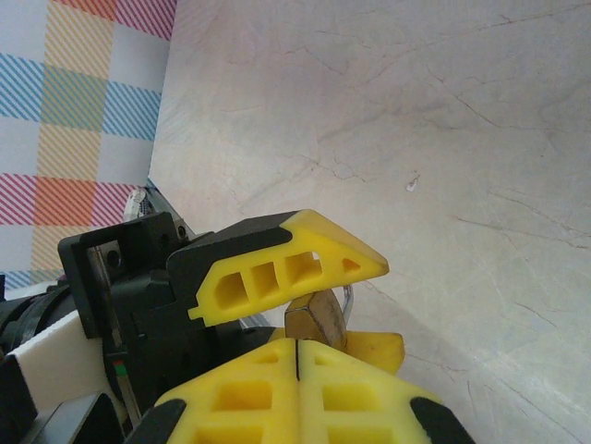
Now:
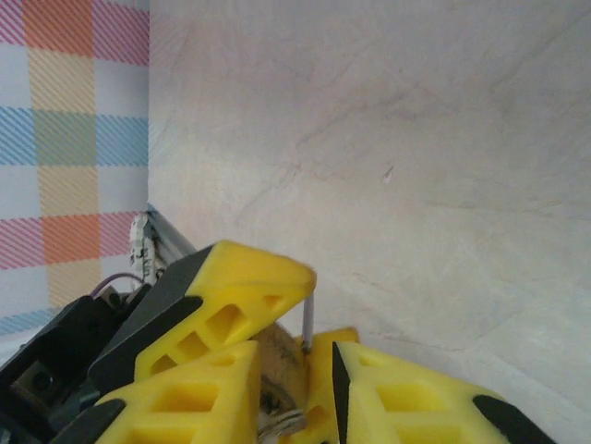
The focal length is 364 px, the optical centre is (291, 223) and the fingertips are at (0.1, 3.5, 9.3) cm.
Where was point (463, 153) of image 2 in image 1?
[497, 171]
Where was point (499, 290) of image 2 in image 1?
[514, 316]
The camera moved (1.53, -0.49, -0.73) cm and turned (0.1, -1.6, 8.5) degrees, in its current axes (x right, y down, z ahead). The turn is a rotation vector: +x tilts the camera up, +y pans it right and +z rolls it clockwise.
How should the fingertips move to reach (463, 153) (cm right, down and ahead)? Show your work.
In image 1: (497, 171)
Lens distortion: small
Without the rotation = (497, 171) rotated by (-0.1, 1.6, -8.5) degrees = (500, 140)
Parallax in x = 500 - 463 = 37 px
Pixels from centre = 500 - 291 = 209 px
Depth = (focal length × move right - pixels from centre × move ahead) / parallax = (364 × 1.53 - 209 × (-0.73)) / 37 = (556.92 - (-152.57)) / 37 = 709.49 / 37 = 19.2 cm
Right of the camera = (x - centre x) × depth / focal length = (463 - 291) × 19.2 / 364 = 9.1 cm
Down from the camera = (y - centre y) × depth / focal length = (153 - 223) × 19.2 / 364 = -3.7 cm
Offset = (right, down, depth) - fingertips = (9.1, -3.7, 19.2) - (0.1, 3.5, 9.3) = (9.0, -7.2, 9.9) cm
Would the fingertips close on that exact spot? no
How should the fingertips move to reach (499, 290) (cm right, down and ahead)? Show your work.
In image 1: (514, 316)
Lens distortion: small
Without the rotation = (514, 316) rotated by (-0.1, 1.6, -8.5) degrees = (540, 283)
Parallax in x = 540 - 499 = 41 px
Pixels from centre = 540 - 291 = 249 px
Depth = (focal length × move right - pixels from centre × move ahead) / parallax = (364 × 1.53 - 249 × (-0.73)) / 41 = (556.92 - (-181.77)) / 41 = 738.69 / 41 = 18.0 cm
Right of the camera = (x - centre x) × depth / focal length = (499 - 291) × 18.0 / 364 = 10.3 cm
Down from the camera = (y - centre y) × depth / focal length = (290 - 223) × 18.0 / 364 = 3.3 cm
Offset = (right, down, depth) - fingertips = (10.3, 3.3, 18.0) - (0.1, 3.5, 9.3) = (10.2, -0.2, 8.7) cm
Would the fingertips close on that exact spot? no
